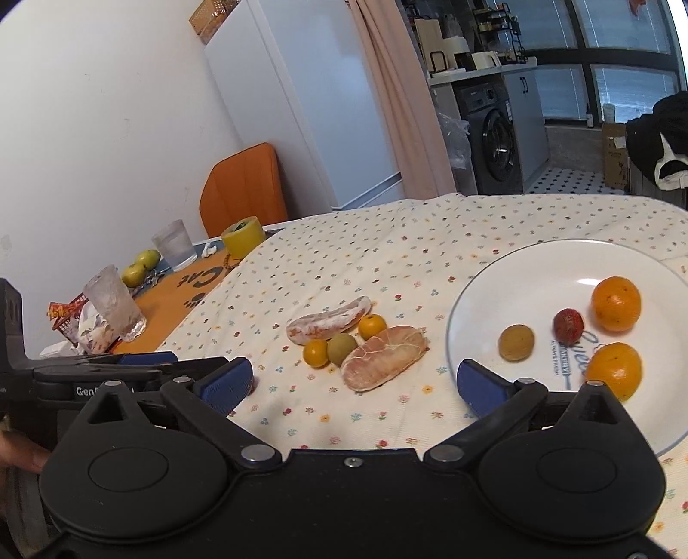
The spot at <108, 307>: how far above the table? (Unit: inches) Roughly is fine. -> It's 3 inches up.
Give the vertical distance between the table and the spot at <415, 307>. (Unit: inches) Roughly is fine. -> Its height is 0 inches.
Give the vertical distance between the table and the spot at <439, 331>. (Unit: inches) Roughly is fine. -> Its height is 0 inches.
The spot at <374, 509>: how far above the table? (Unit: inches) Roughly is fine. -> It's 6 inches up.
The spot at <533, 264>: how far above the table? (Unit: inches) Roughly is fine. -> It's 1 inch up.
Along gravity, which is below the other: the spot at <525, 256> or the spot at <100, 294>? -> The spot at <525, 256> is lower.
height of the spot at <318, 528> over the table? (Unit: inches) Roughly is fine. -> It's 6 inches up.
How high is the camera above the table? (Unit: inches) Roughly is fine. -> It's 8 inches up.
